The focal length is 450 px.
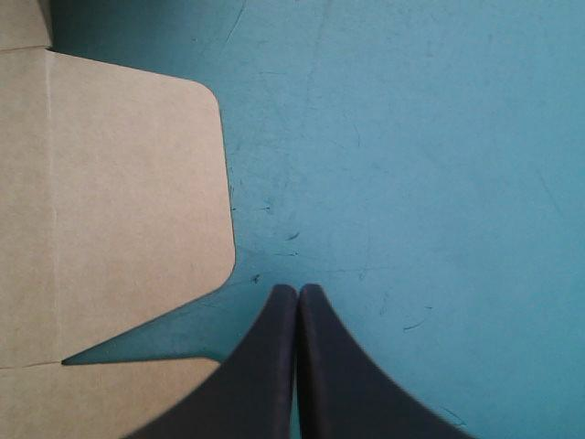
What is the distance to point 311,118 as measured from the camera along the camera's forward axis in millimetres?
281

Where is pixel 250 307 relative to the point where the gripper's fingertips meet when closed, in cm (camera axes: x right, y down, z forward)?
(-2.5, 3.1, 13.6)

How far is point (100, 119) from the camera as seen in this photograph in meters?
0.272

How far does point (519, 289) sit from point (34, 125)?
0.302m

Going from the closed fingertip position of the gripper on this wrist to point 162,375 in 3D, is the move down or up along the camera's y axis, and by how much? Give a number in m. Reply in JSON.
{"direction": "down", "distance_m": 0.065}

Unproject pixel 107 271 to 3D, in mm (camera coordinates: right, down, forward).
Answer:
(-104, 41, 257)

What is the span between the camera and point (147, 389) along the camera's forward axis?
0.247 m

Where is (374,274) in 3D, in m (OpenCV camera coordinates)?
(0.049, 0.045, 0.265)

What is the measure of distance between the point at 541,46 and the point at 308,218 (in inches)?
7.53

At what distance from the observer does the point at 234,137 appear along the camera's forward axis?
0.275 meters

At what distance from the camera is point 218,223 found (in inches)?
10.45

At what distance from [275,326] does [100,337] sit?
0.193 m

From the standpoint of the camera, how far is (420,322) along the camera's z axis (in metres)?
0.262

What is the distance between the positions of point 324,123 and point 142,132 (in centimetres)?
11.0

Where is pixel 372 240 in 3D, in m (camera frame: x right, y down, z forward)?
(0.048, 0.025, 0.269)

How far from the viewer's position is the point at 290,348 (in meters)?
0.089

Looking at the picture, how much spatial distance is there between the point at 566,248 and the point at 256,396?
0.266 meters

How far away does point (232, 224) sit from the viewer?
26.6 cm

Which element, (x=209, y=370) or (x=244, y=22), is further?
(x=244, y=22)

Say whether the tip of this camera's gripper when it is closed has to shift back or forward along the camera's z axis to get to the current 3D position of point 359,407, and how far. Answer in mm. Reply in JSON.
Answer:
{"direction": "back", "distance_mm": 55}

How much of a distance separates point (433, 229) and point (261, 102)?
130mm

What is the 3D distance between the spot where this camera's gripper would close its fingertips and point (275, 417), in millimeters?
59

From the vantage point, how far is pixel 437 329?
26.2cm
